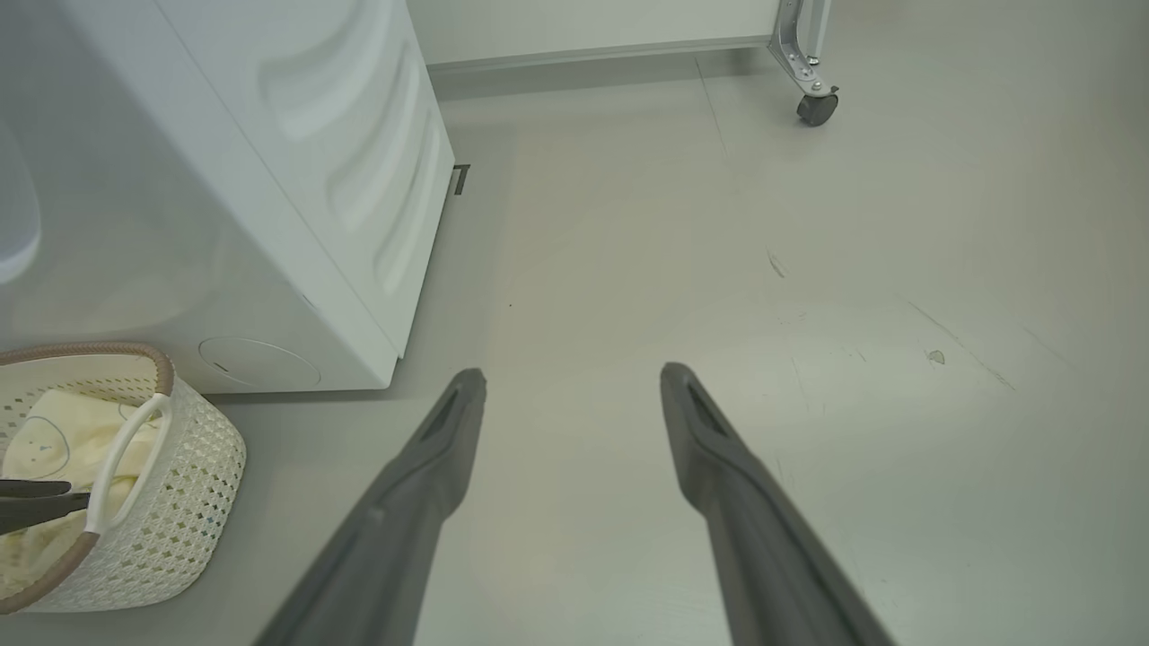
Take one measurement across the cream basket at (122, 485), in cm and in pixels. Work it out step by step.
Real size: about 22.3 cm
Endpoints: (122, 343), (122, 607)
Size in pixels = 607 - 343 = 264 px
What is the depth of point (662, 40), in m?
0.79
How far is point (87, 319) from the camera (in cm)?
36.7
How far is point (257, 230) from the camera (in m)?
0.30
